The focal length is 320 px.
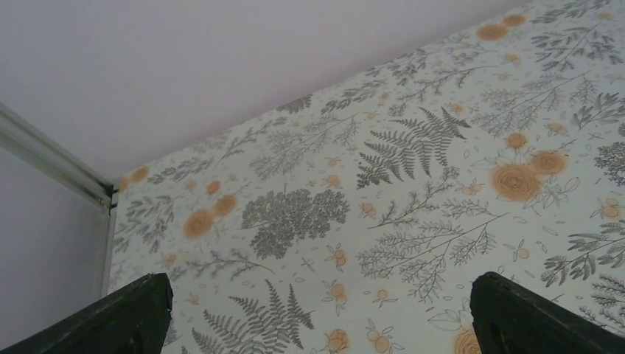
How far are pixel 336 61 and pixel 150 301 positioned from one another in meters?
0.450

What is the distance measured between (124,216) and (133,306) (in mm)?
425

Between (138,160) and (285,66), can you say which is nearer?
(285,66)

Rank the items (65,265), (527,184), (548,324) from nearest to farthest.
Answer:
1. (548,324)
2. (527,184)
3. (65,265)

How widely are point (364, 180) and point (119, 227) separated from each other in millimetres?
335

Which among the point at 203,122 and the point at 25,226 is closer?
the point at 25,226

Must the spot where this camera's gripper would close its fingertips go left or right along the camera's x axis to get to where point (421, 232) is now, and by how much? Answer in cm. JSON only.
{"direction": "right", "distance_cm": 10.7}

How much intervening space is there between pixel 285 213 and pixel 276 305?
10.4cm

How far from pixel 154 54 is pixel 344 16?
25.0 centimetres

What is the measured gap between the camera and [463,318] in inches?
10.55

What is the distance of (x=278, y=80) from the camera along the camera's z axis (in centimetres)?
47.3

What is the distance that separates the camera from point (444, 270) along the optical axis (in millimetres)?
295

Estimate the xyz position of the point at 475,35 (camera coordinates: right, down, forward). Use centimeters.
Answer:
(24.2, -21.0, 47.2)

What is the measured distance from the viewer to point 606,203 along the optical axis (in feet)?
0.957

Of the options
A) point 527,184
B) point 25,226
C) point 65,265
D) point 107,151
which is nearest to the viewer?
point 527,184

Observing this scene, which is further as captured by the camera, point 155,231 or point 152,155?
point 152,155

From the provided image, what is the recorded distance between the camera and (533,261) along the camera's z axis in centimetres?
27.9

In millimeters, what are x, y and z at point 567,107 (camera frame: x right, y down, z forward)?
(290, -79, 361)

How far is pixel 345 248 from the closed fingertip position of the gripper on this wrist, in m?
0.242

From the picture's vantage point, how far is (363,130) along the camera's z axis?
0.419 metres

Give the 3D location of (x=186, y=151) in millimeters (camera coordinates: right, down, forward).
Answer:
(-194, -37, 486)

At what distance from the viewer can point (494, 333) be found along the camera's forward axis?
8.2 cm

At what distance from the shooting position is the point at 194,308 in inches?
13.20

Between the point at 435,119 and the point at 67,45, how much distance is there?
17.36 inches

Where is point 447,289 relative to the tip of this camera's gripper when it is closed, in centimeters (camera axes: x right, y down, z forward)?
(11.8, 6.7, 19.0)

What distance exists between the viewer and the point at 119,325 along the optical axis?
7.2 cm

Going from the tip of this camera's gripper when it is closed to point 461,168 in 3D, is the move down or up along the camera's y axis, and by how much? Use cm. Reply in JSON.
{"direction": "up", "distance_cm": 4.3}
